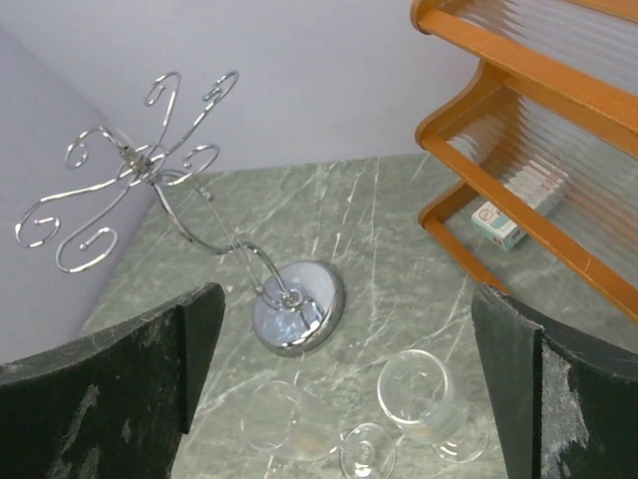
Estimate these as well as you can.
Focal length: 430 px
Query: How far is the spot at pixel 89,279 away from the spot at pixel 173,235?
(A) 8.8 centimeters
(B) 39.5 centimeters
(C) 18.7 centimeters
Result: (C) 18.7 centimeters
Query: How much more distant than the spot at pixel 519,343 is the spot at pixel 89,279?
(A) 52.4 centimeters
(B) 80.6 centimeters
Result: (B) 80.6 centimeters
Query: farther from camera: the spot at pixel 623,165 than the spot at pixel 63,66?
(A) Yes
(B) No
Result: (B) No
